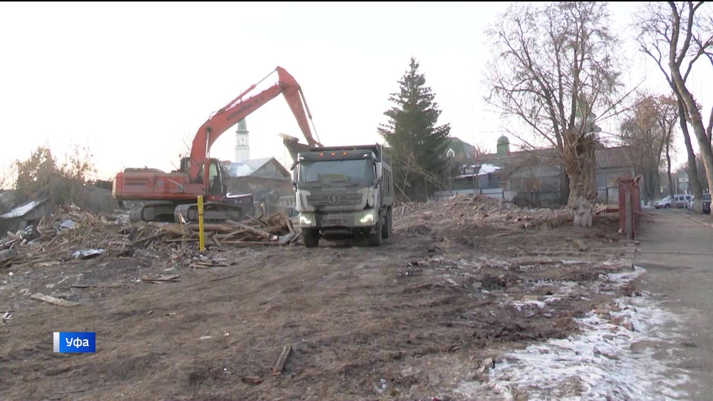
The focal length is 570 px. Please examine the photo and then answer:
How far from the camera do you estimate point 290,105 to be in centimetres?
1994

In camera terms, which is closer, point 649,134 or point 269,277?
point 269,277

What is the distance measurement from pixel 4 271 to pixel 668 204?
62.2m

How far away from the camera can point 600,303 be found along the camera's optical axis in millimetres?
8438

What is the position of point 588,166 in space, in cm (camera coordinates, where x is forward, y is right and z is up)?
(1953, 795, 118)

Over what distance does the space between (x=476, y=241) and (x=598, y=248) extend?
3366 mm

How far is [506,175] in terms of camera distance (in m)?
33.4

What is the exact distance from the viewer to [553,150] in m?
20.9

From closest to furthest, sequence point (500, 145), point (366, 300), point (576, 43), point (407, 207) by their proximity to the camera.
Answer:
point (366, 300) → point (576, 43) → point (500, 145) → point (407, 207)

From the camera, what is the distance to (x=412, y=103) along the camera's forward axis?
158ft

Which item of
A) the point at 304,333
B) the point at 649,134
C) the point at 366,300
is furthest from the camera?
the point at 649,134

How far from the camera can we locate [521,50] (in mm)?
21391

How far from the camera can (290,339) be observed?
637 centimetres

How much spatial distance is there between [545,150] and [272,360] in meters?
17.8

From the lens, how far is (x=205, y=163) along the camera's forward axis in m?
19.2

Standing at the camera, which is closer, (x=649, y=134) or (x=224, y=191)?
(x=224, y=191)

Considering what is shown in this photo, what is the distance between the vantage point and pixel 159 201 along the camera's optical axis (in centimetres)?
1934

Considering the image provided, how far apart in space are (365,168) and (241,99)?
275 inches

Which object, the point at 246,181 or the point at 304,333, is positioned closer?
the point at 304,333

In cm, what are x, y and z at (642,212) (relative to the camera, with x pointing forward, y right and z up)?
(2892, 1455, -61)

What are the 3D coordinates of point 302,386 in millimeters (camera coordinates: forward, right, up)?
(5027, -474, -1648)

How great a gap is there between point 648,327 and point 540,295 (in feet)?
7.09

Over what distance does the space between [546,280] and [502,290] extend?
1433 mm
